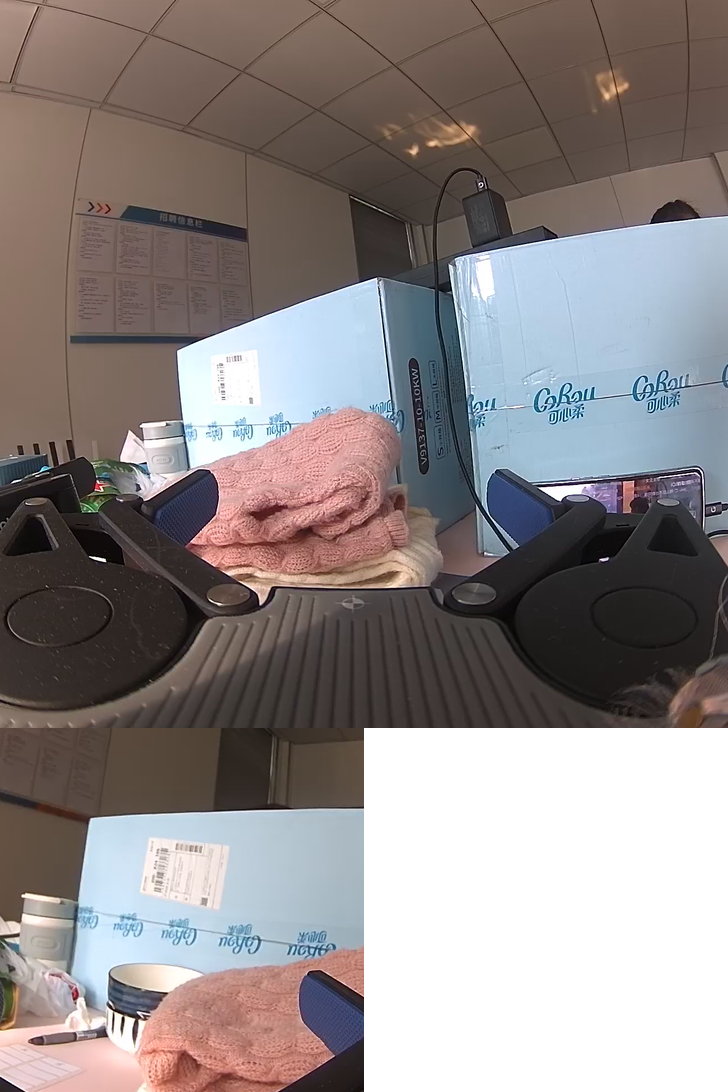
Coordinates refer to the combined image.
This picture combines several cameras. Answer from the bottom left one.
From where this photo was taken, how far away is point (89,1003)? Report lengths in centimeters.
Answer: 64.8 cm
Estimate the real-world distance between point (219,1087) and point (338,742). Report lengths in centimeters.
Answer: 434.9 cm
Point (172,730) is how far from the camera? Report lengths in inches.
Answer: 115.3 in
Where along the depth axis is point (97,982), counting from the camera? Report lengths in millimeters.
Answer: 645 mm
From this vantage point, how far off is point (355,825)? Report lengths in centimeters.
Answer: 41.9 cm
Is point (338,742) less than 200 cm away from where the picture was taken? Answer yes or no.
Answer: no
